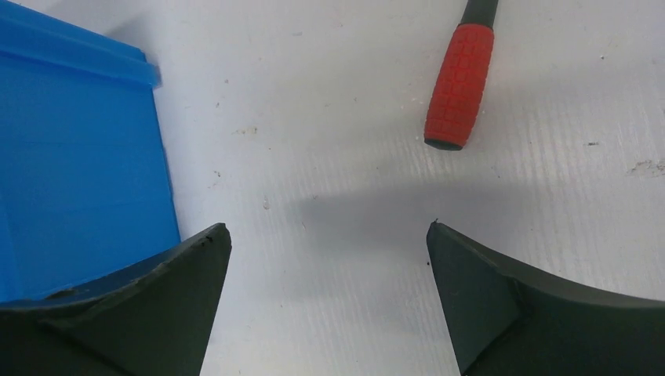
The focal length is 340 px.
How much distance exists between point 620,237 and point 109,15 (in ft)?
1.177

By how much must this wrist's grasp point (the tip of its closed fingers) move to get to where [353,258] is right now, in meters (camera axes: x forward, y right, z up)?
(0.051, 0.013, -0.022)

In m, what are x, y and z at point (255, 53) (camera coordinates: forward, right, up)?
(0.214, -0.049, 0.087)

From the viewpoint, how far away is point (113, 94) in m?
0.214

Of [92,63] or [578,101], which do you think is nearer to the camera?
[578,101]

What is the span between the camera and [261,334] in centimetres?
23.0

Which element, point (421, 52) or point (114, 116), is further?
point (114, 116)

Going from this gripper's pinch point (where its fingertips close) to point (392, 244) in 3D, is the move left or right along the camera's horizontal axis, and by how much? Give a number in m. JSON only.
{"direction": "right", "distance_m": 0.035}

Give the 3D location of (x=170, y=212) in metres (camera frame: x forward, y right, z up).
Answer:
(0.243, -0.117, -0.016)

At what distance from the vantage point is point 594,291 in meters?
0.076

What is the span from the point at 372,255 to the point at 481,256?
0.098 meters

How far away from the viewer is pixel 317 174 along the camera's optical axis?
205 mm

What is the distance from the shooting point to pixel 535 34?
0.157 m

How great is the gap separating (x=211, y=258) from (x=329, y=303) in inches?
4.06

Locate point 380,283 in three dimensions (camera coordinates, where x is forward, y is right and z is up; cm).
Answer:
(19.6, 2.8, -5.4)

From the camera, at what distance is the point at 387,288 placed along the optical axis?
0.194 m

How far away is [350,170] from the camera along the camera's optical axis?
197 millimetres

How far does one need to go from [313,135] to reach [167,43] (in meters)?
0.134

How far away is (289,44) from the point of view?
20.4cm

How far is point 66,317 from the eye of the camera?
58 mm

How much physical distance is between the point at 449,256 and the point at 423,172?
0.220 ft

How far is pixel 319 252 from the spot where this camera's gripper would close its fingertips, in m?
0.063

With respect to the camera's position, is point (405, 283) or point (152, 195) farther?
point (152, 195)

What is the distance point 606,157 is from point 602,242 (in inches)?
1.52

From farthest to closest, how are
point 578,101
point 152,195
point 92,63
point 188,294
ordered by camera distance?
point 152,195 → point 92,63 → point 578,101 → point 188,294

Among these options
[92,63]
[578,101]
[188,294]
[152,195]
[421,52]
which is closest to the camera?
[188,294]

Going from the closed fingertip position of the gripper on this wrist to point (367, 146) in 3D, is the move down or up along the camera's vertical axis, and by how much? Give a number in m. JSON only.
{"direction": "up", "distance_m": 0.043}
